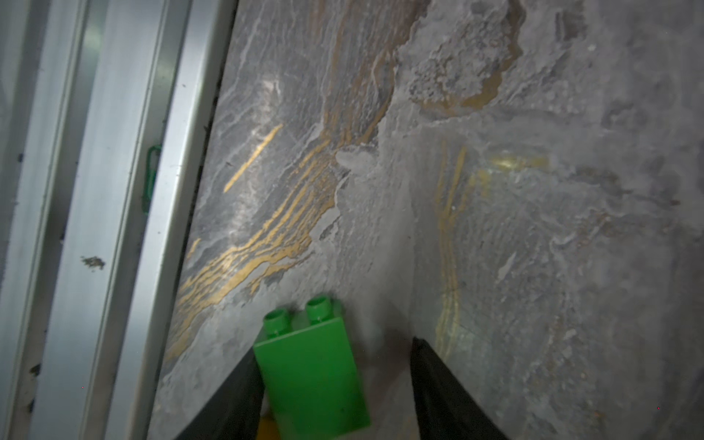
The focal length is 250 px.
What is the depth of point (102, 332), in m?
0.099
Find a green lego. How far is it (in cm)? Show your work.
Pixel: (301, 345)
Edge pixels: (264, 382), (353, 360)
Apparent size = sqrt((353 - 264)^2 + (382 - 360)^2) = 92 px
Physical size ≈ 3.0 cm
Distance = focal length * physical size / apparent size = 250 * 3.0 / 92 = 8.2 cm
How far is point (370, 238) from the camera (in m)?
0.097
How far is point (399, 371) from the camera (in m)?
0.100
